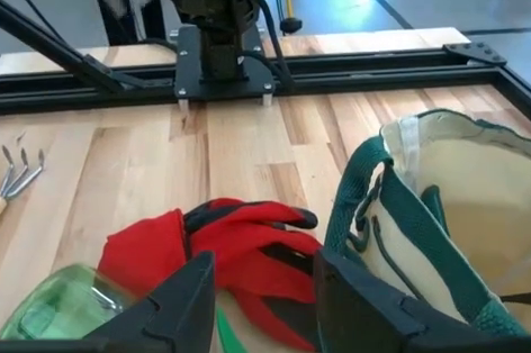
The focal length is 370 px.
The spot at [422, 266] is 126 millimeters above the table.
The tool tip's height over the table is 169 millimeters.
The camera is 262 millimeters above the table.
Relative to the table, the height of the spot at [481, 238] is 70 millimeters.
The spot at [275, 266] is 47 millimeters above the table.
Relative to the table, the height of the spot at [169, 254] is 45 millimeters.
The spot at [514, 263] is 64 millimeters above the table.
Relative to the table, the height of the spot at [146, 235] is 48 millimeters.
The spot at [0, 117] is 0 millimeters above the table.
